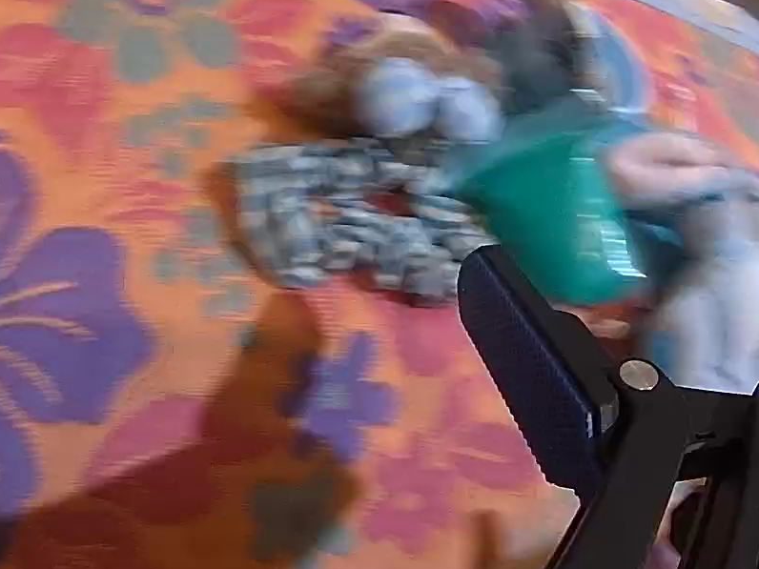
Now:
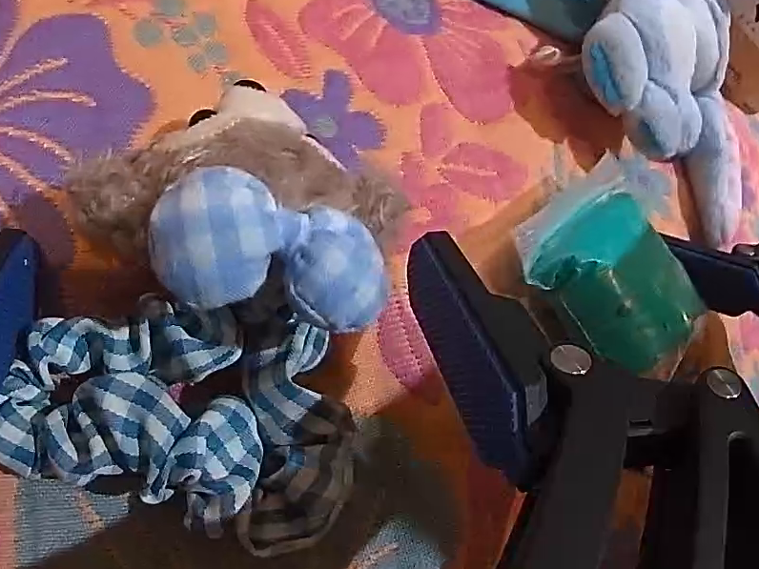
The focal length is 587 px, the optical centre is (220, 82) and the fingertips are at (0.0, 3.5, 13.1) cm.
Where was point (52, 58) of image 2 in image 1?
[60, 279]
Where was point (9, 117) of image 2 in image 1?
[0, 335]
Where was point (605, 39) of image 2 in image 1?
[676, 328]
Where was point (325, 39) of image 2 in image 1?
[364, 289]
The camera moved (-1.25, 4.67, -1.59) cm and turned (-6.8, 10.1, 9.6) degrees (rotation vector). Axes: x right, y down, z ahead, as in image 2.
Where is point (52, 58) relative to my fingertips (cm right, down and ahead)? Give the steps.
Match in image 1: (60, 279)
Lens distortion: significant, but it mostly cancels in the depth
Corrected for the turn = (60, 279) rotated by (6.8, -10.1, -9.6) degrees = (-18, 247)
Disparity in y = 247 − 58 = 189 px
Pixels from centre = 247 − 82 = 165 px
Depth = (focal length × move down − pixels from centre × move ahead) / disparity = (587 × 4.67 − 165 × (-1.59)) / 189 = (2741.29 − (-262.35)) / 189 = 3003.64 / 189 = 15.9 cm
Right of the camera ≈ -4.7 cm
Down from the camera ≈ -0.7 cm
From the fingertips = (right, down, depth) − fingertips = (-4.7, -0.7, 15.9) − (0.0, 3.5, 13.1) = (-4.7, -4.2, 2.8) cm
Between the fingers? no
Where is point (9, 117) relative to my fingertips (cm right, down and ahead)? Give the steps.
Match in image 1: (0, 335)
Lens distortion: too large to triangulate
Depth ≈ 13.7 cm
Right of the camera ≈ -5.2 cm
Down from the camera ≈ 0.9 cm
From the fingertips = (right, down, depth) − fingertips = (-5.2, 0.9, 13.7) − (0.0, 3.5, 13.1) = (-5.2, -2.6, 0.6) cm
Between the fingers? no
